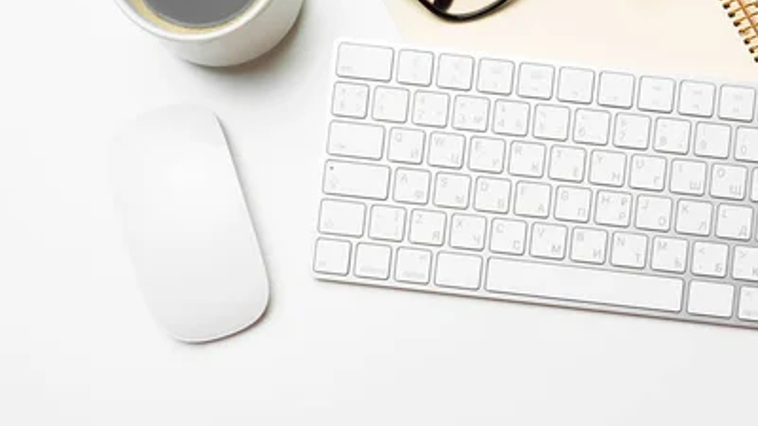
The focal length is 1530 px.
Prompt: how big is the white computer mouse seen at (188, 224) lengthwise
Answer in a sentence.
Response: The longest visible dimension of the white computer mouse seen at (188, 224) is 0.111 meters.

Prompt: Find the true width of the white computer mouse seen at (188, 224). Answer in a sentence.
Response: The estimated width of the white computer mouse seen at (188, 224) is 0.059 meters.

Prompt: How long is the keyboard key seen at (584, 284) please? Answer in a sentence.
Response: Judging from the image, the keyboard key seen at (584, 284) is about 0.092 meters long.

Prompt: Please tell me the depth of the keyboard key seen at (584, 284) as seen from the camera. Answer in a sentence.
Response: The camera sees the keyboard key seen at (584, 284) at a depth of 0.728 meters.

